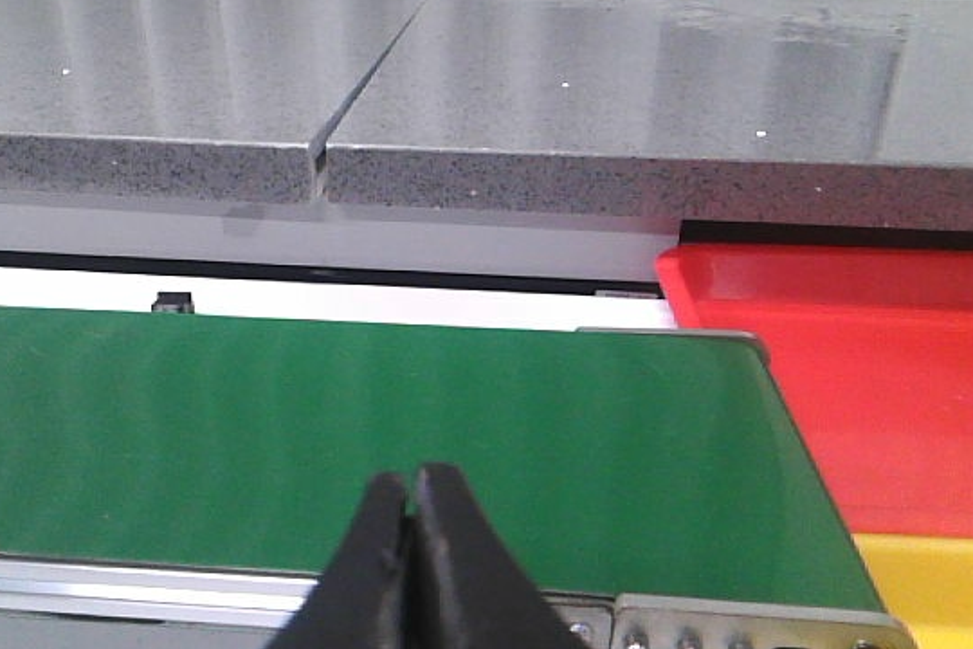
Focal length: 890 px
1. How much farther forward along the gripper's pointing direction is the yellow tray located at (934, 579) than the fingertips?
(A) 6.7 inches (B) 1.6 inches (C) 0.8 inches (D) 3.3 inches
(A)
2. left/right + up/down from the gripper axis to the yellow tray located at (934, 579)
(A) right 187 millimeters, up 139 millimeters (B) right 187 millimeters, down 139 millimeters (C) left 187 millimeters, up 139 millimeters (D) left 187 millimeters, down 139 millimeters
(B)
